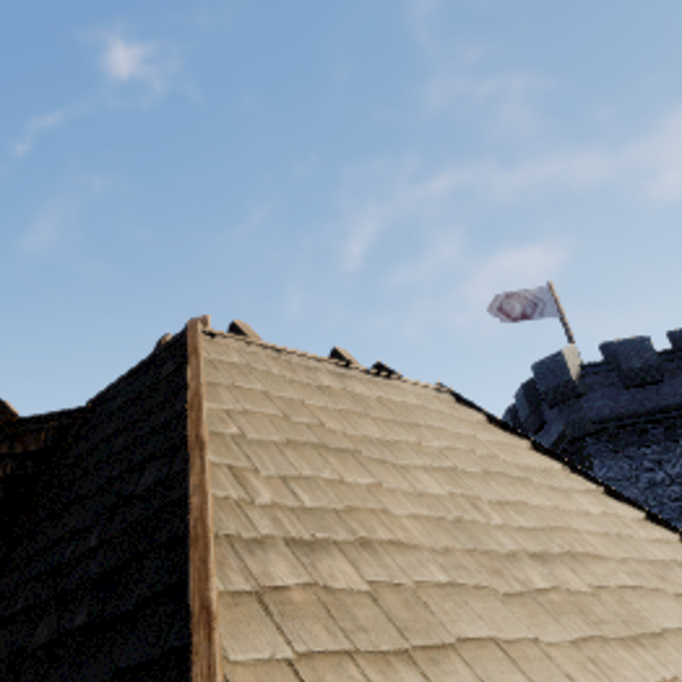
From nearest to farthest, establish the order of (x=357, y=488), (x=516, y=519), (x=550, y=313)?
1. (x=357, y=488)
2. (x=516, y=519)
3. (x=550, y=313)

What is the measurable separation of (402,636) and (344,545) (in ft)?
2.06

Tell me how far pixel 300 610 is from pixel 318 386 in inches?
117

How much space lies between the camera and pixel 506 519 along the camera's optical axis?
560 cm

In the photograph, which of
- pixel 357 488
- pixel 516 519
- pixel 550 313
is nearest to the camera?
pixel 357 488

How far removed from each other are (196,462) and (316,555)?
714mm

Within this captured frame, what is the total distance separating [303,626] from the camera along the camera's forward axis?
3214 mm

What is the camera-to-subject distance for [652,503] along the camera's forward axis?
104ft

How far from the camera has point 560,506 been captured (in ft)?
21.4

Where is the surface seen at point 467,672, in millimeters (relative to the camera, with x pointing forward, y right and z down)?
(3580, 497, 1393)

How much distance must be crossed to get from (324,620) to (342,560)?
549 mm

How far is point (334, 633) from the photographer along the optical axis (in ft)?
10.7

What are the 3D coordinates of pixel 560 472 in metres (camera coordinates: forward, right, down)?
(7.47, 1.77, 1.14)

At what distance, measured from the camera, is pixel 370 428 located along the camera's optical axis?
19.2ft

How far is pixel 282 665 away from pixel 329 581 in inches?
28.2

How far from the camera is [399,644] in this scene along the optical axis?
3.48 meters

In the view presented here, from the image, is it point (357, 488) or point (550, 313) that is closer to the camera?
point (357, 488)

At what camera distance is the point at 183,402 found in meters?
4.80

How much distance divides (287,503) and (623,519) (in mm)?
3918

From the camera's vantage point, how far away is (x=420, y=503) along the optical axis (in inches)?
199

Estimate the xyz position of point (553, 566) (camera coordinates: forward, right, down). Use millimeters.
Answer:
(5264, 1213, 1365)
